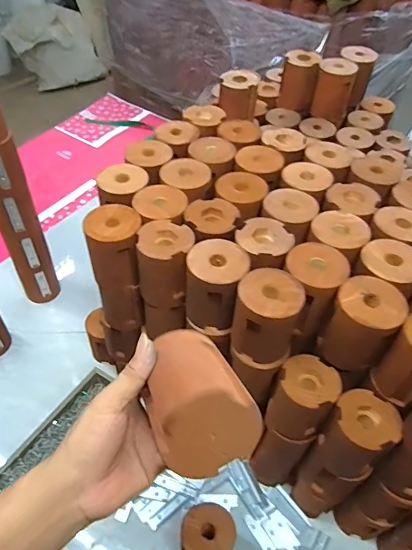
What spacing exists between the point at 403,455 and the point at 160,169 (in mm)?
517

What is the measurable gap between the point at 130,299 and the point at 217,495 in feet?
1.24

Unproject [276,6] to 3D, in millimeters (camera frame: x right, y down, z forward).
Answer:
(206, -783, 1287)

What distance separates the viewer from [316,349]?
595mm

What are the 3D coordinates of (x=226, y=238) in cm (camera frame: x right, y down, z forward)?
(2.7, -4.9, 57.7)

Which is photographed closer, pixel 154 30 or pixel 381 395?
pixel 381 395

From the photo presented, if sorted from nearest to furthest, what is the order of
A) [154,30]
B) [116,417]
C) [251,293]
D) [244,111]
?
[116,417], [251,293], [244,111], [154,30]

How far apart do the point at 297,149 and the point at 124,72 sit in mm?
1251

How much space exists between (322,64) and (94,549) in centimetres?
103.7

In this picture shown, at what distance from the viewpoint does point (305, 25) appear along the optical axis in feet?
4.26

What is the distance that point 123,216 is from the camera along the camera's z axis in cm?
58.3

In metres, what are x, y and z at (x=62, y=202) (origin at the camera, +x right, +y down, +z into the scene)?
(-0.417, -0.210, 1.222)

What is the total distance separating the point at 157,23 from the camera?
156.1 cm

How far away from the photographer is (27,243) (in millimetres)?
840

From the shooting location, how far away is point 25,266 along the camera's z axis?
0.87 meters

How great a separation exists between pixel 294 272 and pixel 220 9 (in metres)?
1.21

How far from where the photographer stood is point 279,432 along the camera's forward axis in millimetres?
605

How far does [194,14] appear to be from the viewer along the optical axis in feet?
4.78

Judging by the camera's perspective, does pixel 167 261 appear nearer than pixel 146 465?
No

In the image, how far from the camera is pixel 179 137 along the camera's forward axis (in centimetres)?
74.4

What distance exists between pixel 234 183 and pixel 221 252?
0.15 m

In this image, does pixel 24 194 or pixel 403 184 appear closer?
pixel 403 184

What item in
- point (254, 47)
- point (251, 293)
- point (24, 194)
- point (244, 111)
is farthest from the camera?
point (254, 47)
